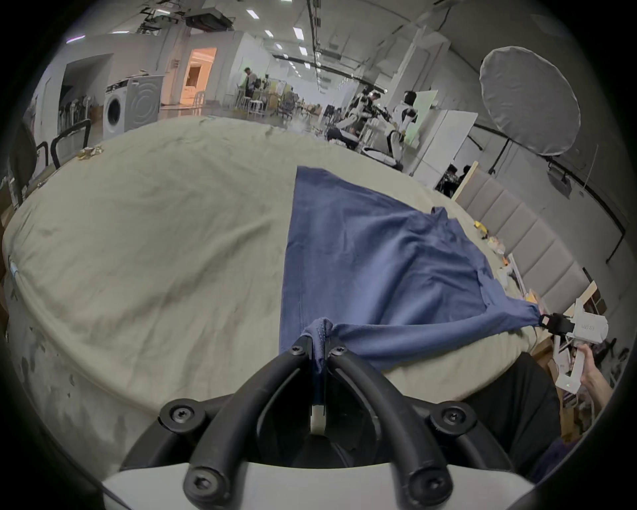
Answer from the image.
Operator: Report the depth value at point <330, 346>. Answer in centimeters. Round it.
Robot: 9 centimeters
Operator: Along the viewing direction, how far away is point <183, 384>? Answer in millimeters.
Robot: 90 millimeters
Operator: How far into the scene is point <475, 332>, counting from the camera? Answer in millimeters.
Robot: 195 millimeters
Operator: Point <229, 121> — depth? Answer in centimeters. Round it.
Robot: 66 centimeters
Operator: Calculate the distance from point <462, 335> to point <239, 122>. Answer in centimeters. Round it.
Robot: 104 centimeters
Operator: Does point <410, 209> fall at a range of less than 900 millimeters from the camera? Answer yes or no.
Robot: yes
